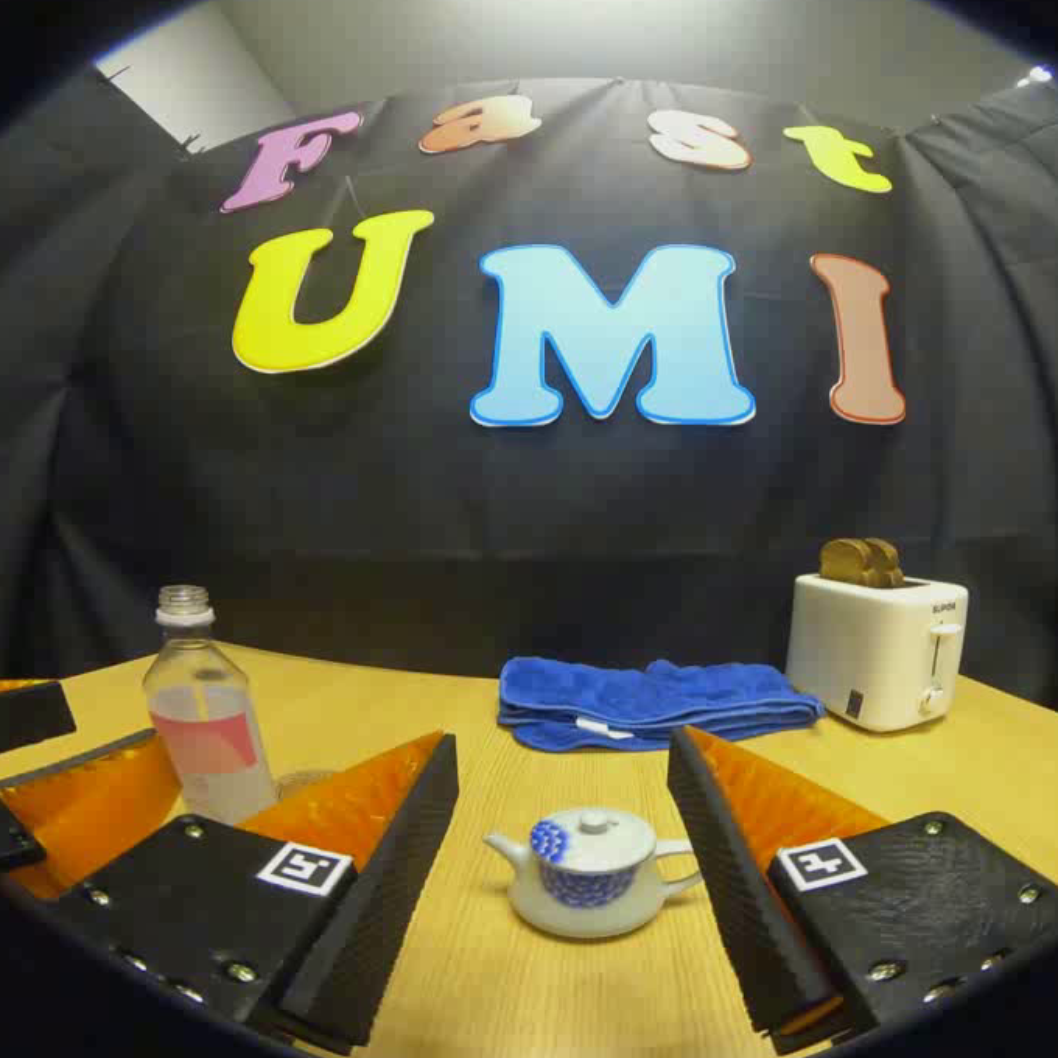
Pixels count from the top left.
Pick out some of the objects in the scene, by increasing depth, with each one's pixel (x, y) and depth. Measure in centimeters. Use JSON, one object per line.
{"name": "white blue ceramic teapot", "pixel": [582, 872], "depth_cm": 16.5}
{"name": "white toaster", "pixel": [876, 658], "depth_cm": 39.6}
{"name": "blue towel", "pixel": [550, 705], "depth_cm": 47.2}
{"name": "yellow letter U", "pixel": [268, 338], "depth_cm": 62.8}
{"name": "brown letter I", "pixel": [865, 391], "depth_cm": 65.1}
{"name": "blue letter M", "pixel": [672, 302], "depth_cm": 65.6}

